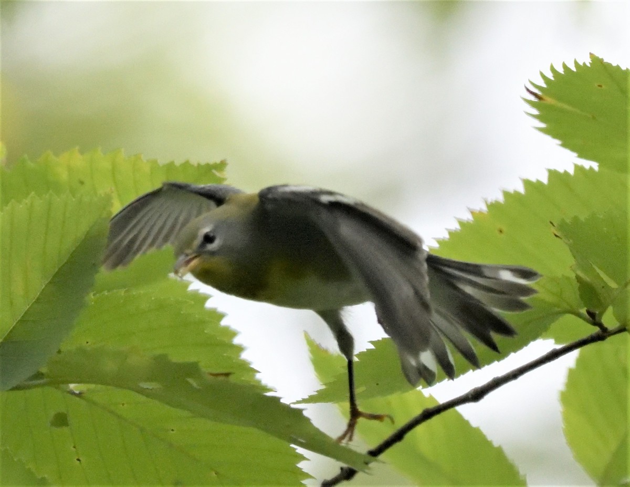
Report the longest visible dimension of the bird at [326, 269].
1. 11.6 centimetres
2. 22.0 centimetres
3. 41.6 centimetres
1
